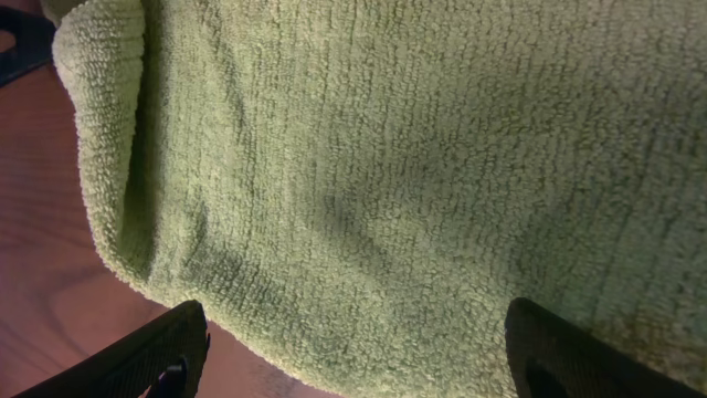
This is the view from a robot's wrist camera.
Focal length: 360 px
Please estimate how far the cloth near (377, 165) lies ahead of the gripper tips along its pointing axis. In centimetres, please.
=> 3.2
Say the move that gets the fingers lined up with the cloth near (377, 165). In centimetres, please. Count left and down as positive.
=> -0.8, -3.5
